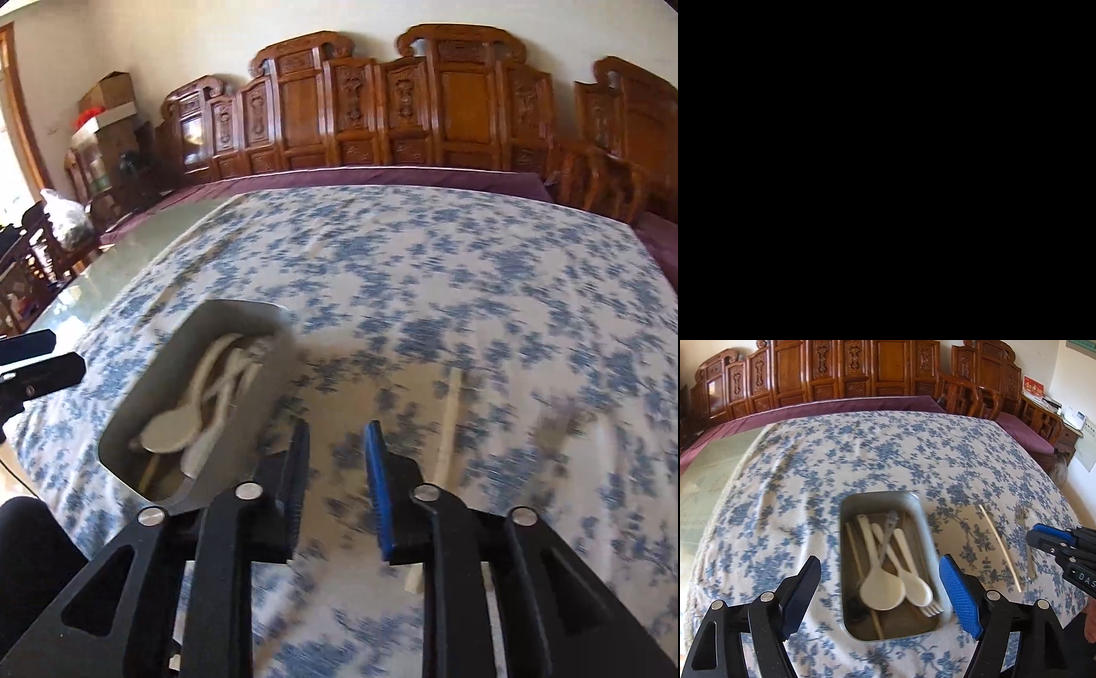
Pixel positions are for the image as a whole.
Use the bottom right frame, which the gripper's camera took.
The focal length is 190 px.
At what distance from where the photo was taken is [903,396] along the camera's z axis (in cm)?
116.9

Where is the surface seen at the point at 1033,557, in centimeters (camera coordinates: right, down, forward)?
(28.8, 9.4, 28.7)

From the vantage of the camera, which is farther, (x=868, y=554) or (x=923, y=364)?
(x=923, y=364)

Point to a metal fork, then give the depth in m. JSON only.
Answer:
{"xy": [1021, 521], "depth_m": 0.346}

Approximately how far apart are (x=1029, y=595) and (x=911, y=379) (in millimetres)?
1356

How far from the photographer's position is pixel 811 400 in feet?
3.59

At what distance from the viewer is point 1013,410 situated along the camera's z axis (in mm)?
1242

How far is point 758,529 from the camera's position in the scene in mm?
292

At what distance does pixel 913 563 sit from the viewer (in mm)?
267

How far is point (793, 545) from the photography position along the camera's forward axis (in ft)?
0.93

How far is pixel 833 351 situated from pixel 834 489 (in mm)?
1173

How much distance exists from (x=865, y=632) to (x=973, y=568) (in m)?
0.19

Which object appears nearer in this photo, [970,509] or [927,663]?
[927,663]

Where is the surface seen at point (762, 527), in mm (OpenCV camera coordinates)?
(-230, 34, 296)

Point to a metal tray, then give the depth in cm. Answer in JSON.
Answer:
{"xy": [850, 514], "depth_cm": 30.9}

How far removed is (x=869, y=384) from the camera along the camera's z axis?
1093 millimetres

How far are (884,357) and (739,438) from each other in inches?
40.81

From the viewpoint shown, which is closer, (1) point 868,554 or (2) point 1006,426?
(1) point 868,554

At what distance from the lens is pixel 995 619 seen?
0.06 m
